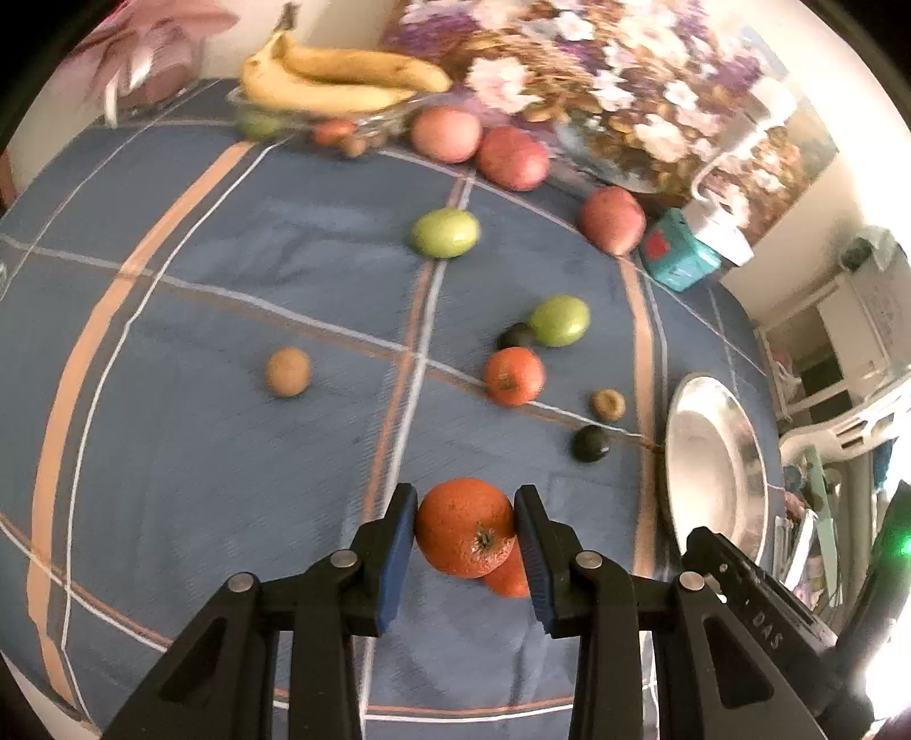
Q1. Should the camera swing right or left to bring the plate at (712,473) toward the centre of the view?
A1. Right.

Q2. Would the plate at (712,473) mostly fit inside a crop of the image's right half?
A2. Yes.

